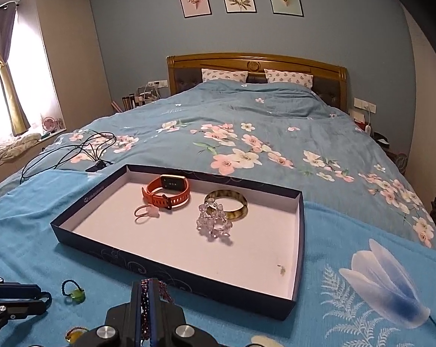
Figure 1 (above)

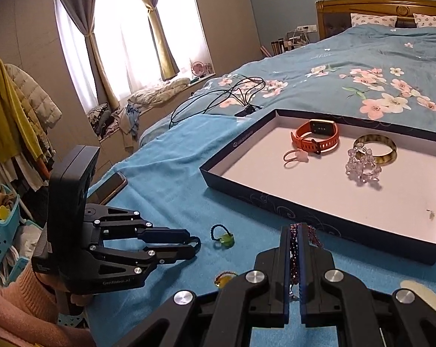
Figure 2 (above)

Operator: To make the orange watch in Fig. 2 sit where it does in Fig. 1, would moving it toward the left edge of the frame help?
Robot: yes
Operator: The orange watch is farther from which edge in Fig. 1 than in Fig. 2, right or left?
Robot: right
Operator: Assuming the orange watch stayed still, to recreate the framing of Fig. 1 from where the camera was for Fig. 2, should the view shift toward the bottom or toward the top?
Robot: toward the top
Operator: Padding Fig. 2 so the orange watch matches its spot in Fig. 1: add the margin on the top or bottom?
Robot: top
